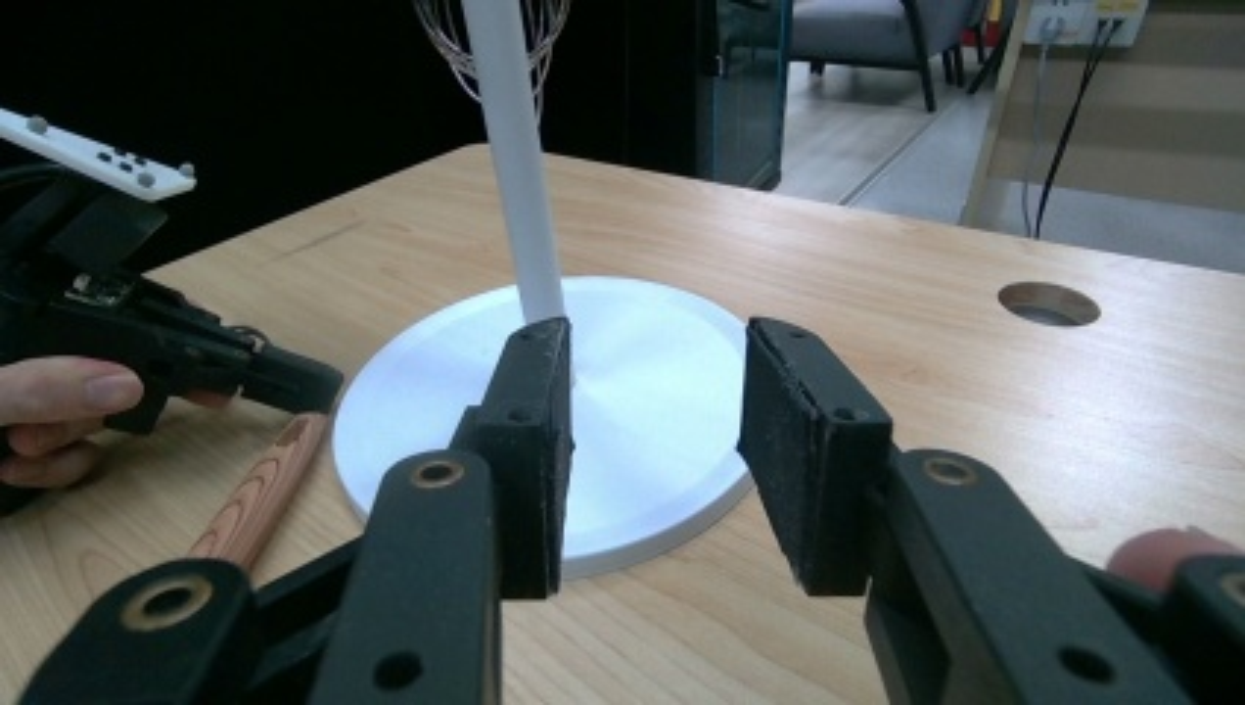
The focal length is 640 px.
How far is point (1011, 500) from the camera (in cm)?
6.5
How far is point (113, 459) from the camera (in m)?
0.302
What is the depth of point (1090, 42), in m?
1.155
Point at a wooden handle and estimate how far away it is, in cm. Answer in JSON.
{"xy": [230, 541], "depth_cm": 23.4}
